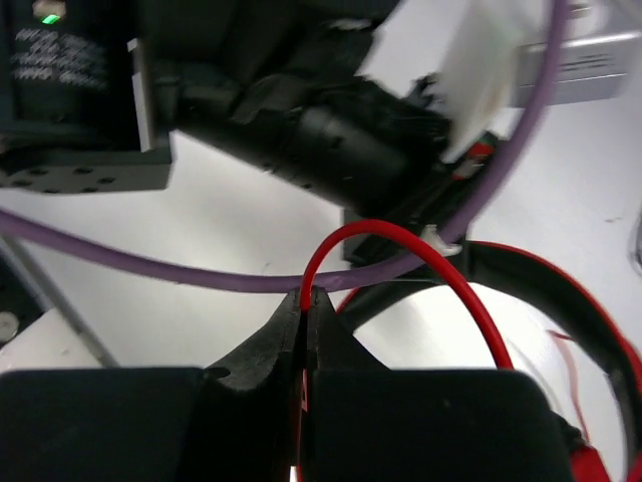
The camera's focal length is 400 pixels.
Point (409, 206) or point (283, 461), which one's closer?
1: point (283, 461)
2: point (409, 206)
-> 1: point (283, 461)
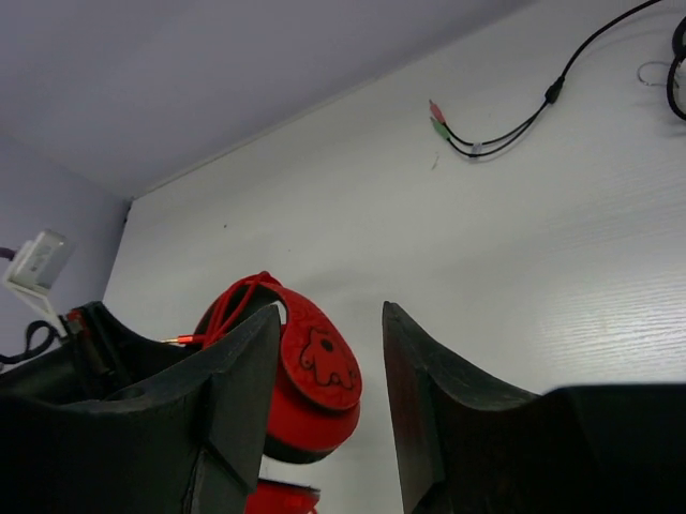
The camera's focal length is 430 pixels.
Point (435, 255) or point (83, 53), which one's closer?
1: point (83, 53)
2: point (435, 255)
-> 2: point (435, 255)
